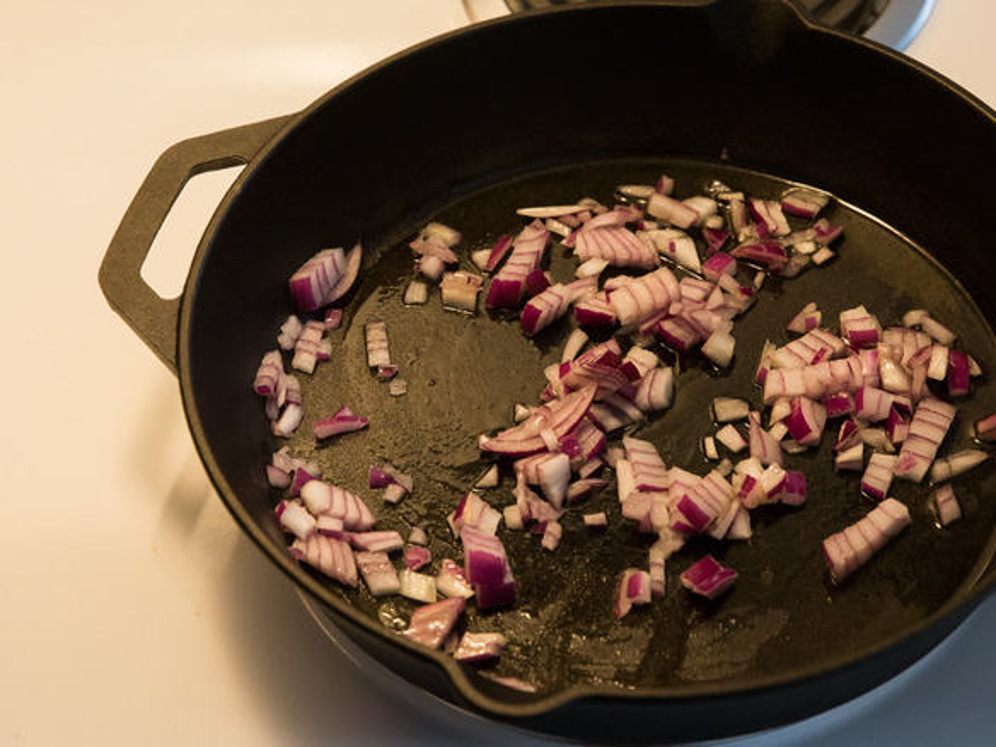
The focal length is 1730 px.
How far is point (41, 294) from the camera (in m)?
0.62
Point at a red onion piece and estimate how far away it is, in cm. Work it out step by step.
Position in the image: (534, 425)
Edges: (485, 451), (594, 396)
Size in the image = √((594 − 485)² + (451 − 396)²) = 122 px
Real size ≈ 4.1 cm
Distance from the camera = focal length × real size / size in the image = 1730 × 4.1 / 122 = 58.1 cm
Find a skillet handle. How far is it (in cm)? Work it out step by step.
Position in the image: (152, 219)
Edges: (125, 321), (224, 130)
Size in the image = √((224 − 125)² + (321 − 130)²) = 215 px
Real size ≈ 6.9 cm
Distance from the camera = focal length × real size / size in the image = 1730 × 6.9 / 215 = 55.5 cm
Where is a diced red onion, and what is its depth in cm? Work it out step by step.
Position in the image: (863, 538)
Edges: (828, 568), (904, 505)
Size in the image = √((904 − 828)² + (568 − 505)²) = 99 px
Real size ≈ 3.2 cm
Distance from the camera = focal length × real size / size in the image = 1730 × 3.2 / 99 = 55.9 cm
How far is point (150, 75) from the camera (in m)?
0.68
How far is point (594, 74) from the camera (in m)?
0.65
